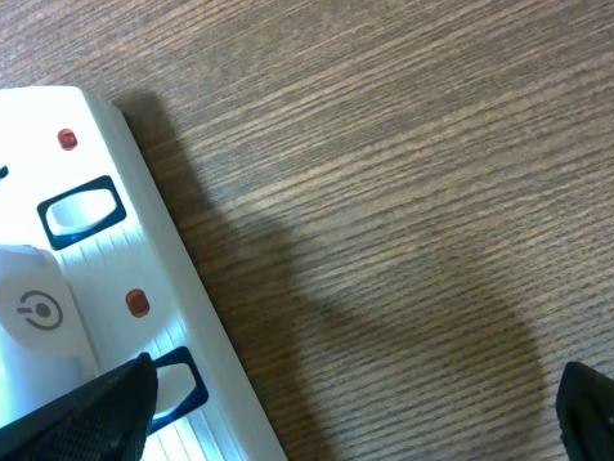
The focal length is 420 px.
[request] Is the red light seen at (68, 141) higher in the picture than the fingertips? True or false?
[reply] True.
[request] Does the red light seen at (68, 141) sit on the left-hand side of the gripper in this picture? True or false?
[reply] True
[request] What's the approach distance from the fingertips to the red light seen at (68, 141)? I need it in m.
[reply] Roughly 0.046 metres ahead of the tips.
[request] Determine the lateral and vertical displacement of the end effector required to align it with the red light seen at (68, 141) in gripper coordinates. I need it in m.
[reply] It's 0.083 metres to the left and 0.044 metres up.
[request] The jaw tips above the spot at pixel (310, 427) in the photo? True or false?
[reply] True.
